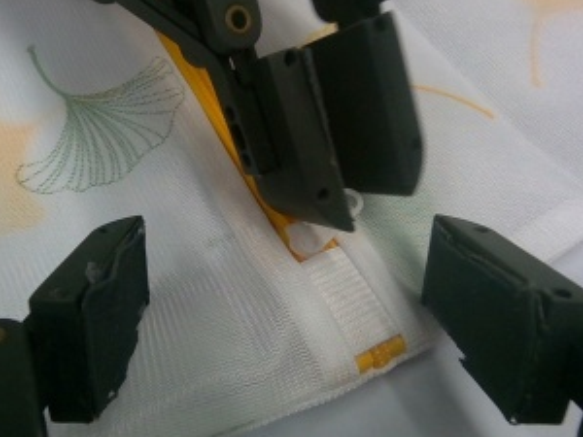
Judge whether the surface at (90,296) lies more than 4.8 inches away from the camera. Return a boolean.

False

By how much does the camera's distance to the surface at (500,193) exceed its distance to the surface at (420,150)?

~1.0 inches.

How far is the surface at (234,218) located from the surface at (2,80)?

~3.5 inches.

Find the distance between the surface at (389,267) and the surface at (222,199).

~1.8 inches.

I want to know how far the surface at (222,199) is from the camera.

~4.5 inches.

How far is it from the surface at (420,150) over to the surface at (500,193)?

~1.5 inches.

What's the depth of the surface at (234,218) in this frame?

~4.4 inches.

